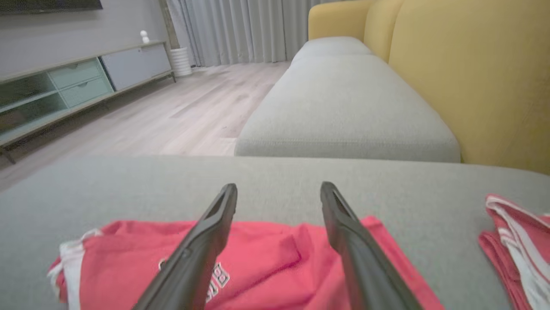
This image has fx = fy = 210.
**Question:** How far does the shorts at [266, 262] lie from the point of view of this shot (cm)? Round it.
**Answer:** The depth is 18 centimeters.

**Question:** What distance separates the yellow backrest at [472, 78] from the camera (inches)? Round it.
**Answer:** About 19 inches from the camera.

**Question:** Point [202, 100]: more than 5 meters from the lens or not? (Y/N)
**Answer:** N

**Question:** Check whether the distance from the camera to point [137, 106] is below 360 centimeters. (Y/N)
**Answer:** Y

